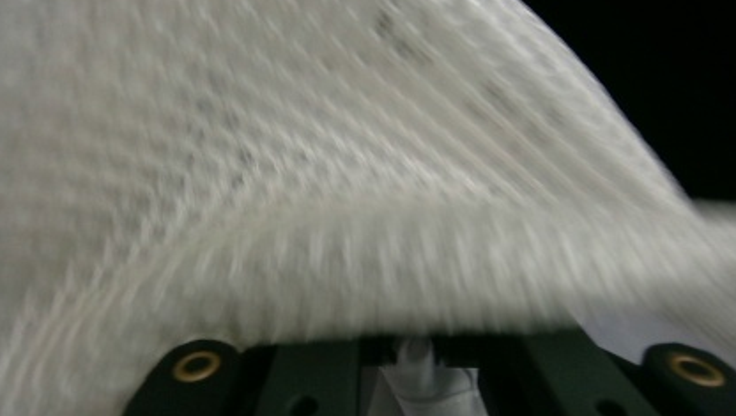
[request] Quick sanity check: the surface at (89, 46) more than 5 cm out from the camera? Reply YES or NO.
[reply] YES
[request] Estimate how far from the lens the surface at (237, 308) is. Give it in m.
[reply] 0.076 m
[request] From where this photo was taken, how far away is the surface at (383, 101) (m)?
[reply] 0.105 m
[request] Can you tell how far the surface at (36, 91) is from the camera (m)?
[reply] 0.112 m
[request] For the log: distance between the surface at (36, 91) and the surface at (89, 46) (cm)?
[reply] 2.1 cm
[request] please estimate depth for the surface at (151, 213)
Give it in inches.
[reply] 3.7 in
